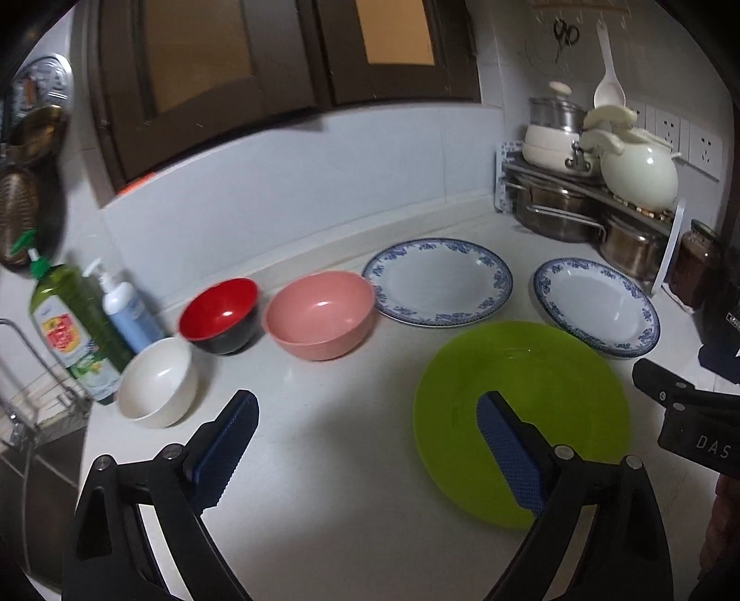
[request] Where along the depth axis is pixel (308, 420), counting from the camera, in centimeters? Tell me briefly.
[reply] Along the camera's viewing axis, pixel (308, 420) is 25.6 centimeters out.
[request] which of pixel (495, 436) and pixel (363, 76) does the camera see from farther away
Tell me briefly.
[reply] Checking pixel (495, 436) against pixel (363, 76), the farther from the camera turns out to be pixel (363, 76).
[request] What's the distance between pixel (308, 420) and pixel (255, 527), in centimeters? Tell me briefly.
[reply] The Euclidean distance from pixel (308, 420) to pixel (255, 527) measures 11.7 centimeters.
[request] How far does the camera sit from pixel (513, 424), in centimeters? Tell me briefly.
[reply] The camera is separated from pixel (513, 424) by 7.9 centimeters.
[request] Which one is closer up, pixel (517, 206) or pixel (161, 433)? Tell me briefly.
[reply] Looking at pixel (517, 206) and pixel (161, 433), what sits nearer the lens is pixel (161, 433).
